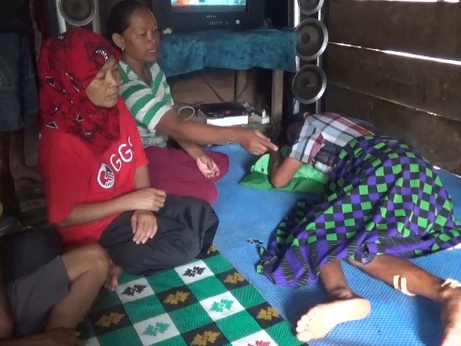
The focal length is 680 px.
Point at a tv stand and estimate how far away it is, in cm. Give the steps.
Position in the image: (233, 55)
Opposite edges: (162, 46), (295, 65)
Span in the image = √((295 − 162)² + (65 − 46)²) = 134 px
Actual span ≈ 78.9 cm
Depth = focal length × actual span / span in the image = 680 × 78.9 / 134 = 400.4 cm
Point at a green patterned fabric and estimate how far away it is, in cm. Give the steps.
Position in the image: (364, 214)
Opposite edges: (257, 267), (441, 181)
Span in the image = √((441 − 257)² + (267 − 181)²) = 203 px
Actual span ≈ 79.9 cm
Depth = focal length × actual span / span in the image = 680 × 79.9 / 203 = 267.6 cm
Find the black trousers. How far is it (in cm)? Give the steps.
Position in the image: (169, 239)
Opposite edges: (109, 255), (218, 218)
Span in the image = √((218 − 109)² + (255 − 218)²) = 115 px
Actual span ≈ 46.3 cm
Depth = focal length × actual span / span in the image = 680 × 46.3 / 115 = 273.8 cm
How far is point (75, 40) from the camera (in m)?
2.564
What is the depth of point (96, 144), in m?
2.651
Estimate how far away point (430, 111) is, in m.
3.768
